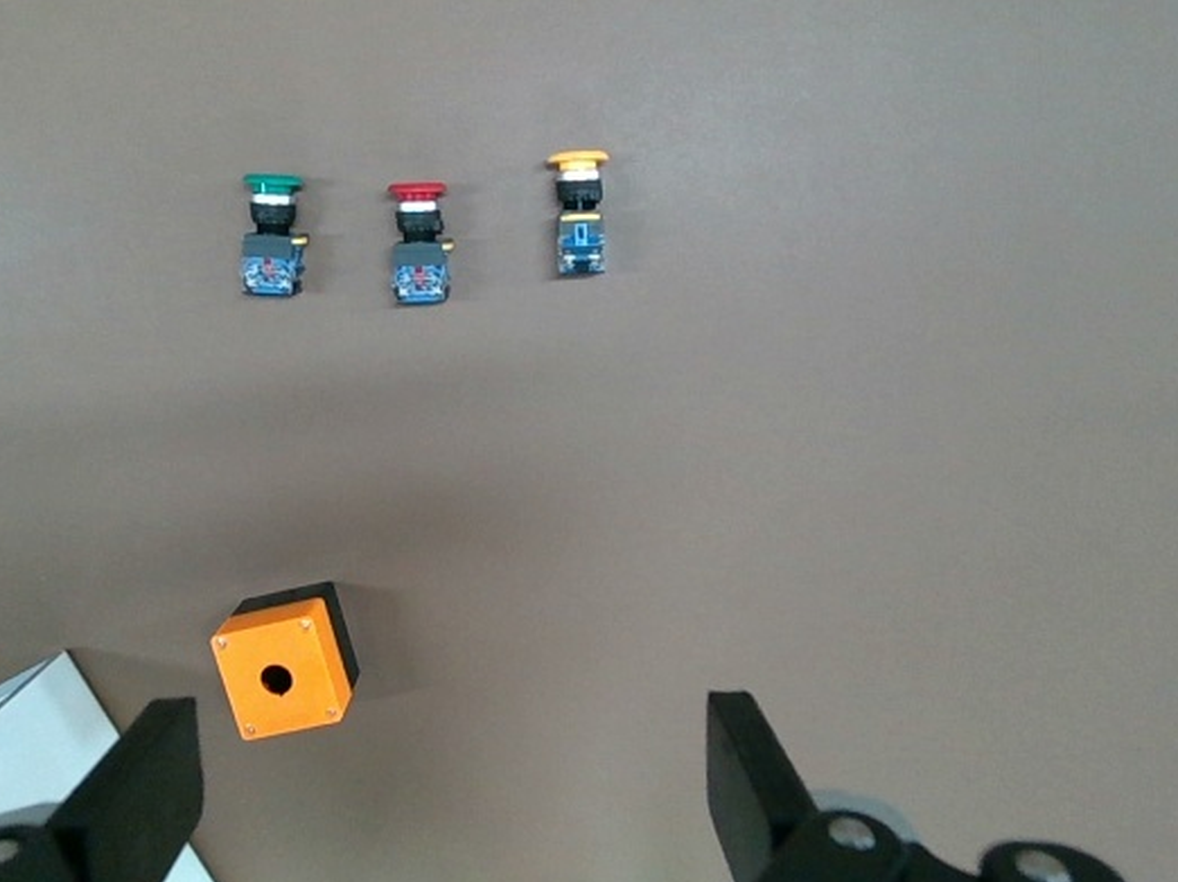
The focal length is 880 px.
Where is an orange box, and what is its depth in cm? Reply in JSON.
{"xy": [283, 650], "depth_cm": 57.9}
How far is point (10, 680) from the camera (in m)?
0.65
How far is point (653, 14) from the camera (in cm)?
56.2
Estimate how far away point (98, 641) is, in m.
0.65
